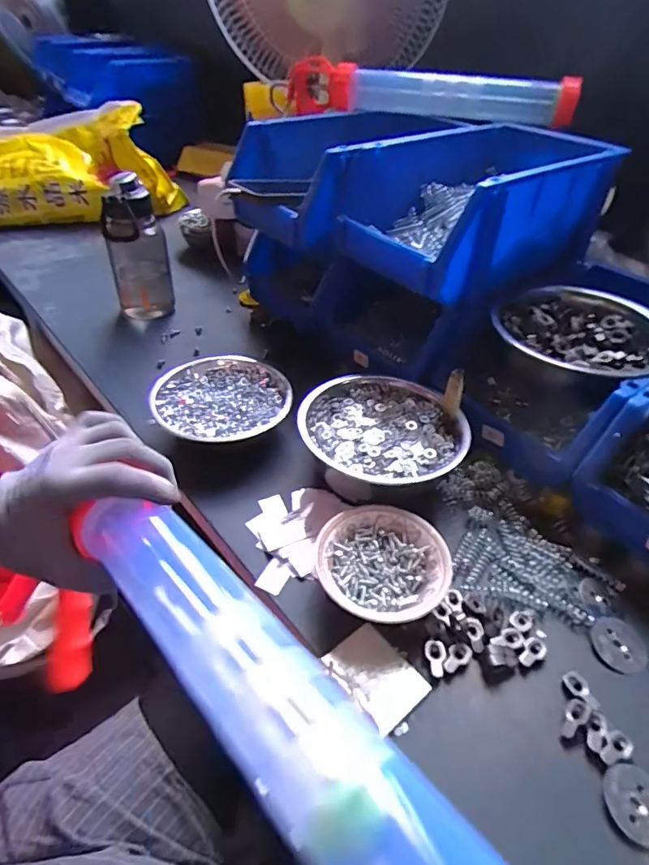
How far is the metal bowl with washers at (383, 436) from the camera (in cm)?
56.8
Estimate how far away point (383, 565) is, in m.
0.439
